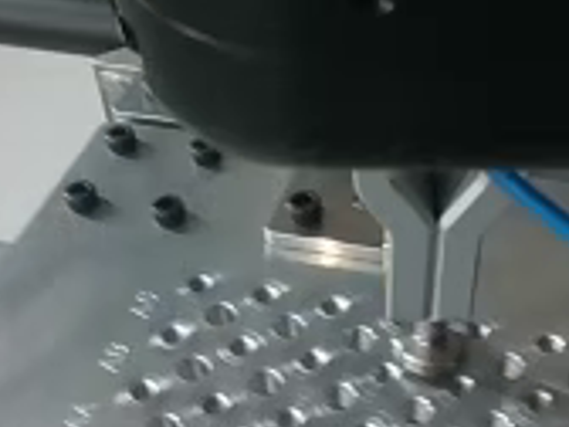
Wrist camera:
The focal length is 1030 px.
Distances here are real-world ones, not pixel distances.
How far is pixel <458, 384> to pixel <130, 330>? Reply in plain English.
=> The straight-line distance between pixel <458, 384> and pixel <130, 330> is 9 centimeters.
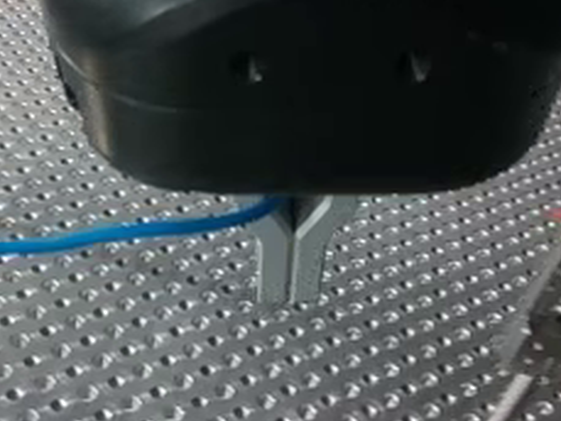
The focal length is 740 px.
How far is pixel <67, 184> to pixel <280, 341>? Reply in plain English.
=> The straight-line distance between pixel <67, 184> and pixel <280, 341> is 17 centimeters.
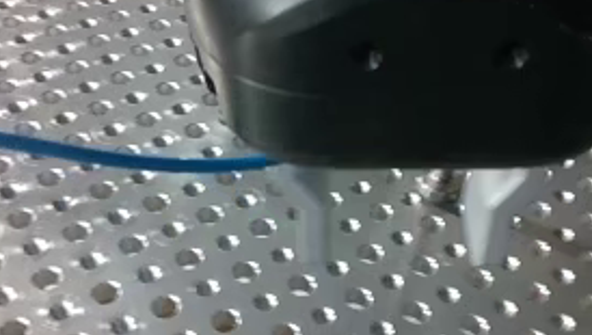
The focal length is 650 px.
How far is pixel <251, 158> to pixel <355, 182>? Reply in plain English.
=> The straight-line distance between pixel <251, 158> and pixel <355, 182> is 4 centimeters.
